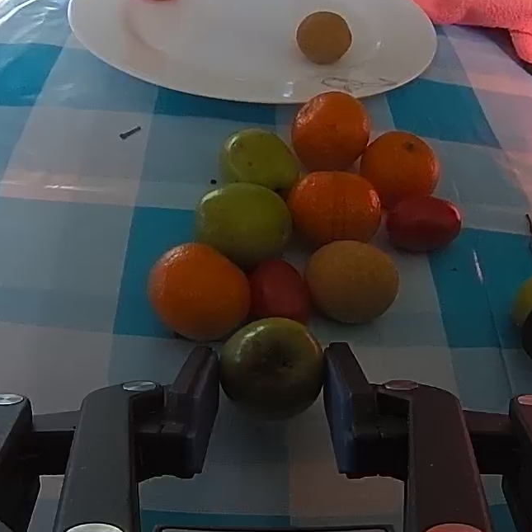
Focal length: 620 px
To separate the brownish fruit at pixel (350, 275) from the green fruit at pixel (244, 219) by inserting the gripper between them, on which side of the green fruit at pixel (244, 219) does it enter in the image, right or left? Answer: Right.
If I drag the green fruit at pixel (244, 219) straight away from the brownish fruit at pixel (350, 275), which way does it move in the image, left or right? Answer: Left.
